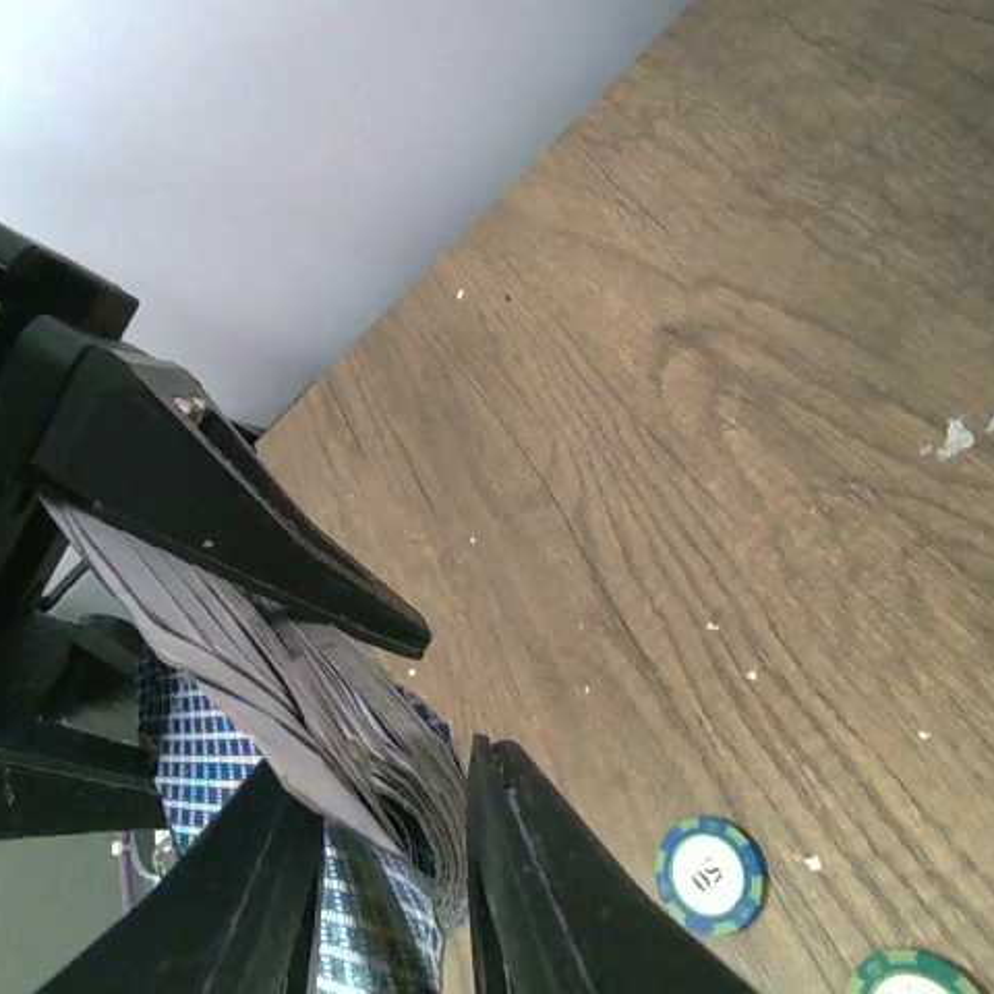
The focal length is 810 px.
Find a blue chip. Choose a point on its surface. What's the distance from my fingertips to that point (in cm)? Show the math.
Where the fingertips would meet: at (396, 788), depth ≈ 9.5 cm
Blue chip: at (707, 864), depth ≈ 29.5 cm
Forward = object depth − fingertip depth = 29.5 − 9.5 = 20.0 cm
Right of the fingertips ≈ 11.8 cm
Down from the fingertips ≈ 10.1 cm
Straight-line distance = √(forward² + right² + down²) = √(20.0² + 11.8² + 10.1²) = 25.3 cm
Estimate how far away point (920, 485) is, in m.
0.301
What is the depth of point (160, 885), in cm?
6.2
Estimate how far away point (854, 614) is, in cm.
29.8
